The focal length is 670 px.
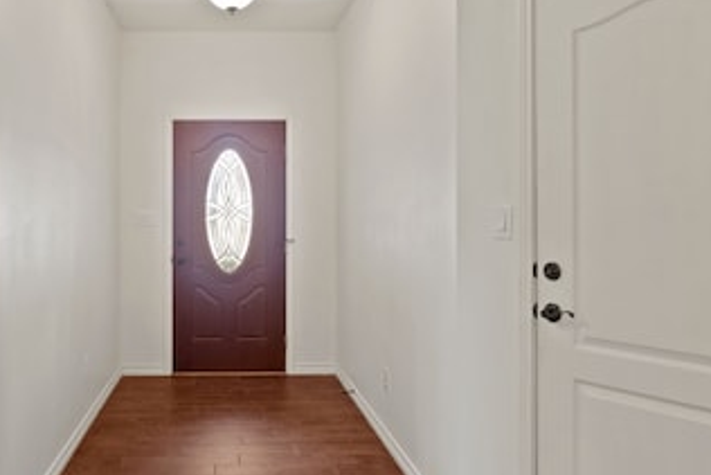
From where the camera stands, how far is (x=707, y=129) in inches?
84.6

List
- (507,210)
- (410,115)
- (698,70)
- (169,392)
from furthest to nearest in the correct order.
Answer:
(169,392) > (410,115) > (507,210) > (698,70)

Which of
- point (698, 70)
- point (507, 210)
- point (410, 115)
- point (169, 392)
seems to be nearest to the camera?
point (698, 70)

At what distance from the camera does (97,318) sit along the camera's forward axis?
4312 millimetres

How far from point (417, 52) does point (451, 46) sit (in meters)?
0.51

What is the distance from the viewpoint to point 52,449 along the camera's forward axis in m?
3.09

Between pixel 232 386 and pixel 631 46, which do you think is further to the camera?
pixel 232 386

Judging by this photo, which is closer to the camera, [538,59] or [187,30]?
[538,59]

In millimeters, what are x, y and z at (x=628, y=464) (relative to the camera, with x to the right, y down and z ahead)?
(835, 716, 2338)

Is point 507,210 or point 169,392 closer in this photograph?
point 507,210

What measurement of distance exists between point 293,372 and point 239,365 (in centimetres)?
45

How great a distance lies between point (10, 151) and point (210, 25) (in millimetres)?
3038

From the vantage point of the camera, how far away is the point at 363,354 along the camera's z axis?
464 centimetres

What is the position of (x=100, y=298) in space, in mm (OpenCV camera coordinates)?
(-1781, 424, 4406)

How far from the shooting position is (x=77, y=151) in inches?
146

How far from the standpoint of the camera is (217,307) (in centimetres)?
540

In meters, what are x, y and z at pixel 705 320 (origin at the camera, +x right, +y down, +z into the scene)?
(0.99, 0.24, 2.18)

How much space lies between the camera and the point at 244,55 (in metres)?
5.37

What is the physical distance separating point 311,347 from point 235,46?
256 cm

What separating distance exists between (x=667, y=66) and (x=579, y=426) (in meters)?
1.19

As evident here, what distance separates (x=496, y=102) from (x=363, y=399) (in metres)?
2.57

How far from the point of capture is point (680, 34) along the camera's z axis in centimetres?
218

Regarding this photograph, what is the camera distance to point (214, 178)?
5.38 metres
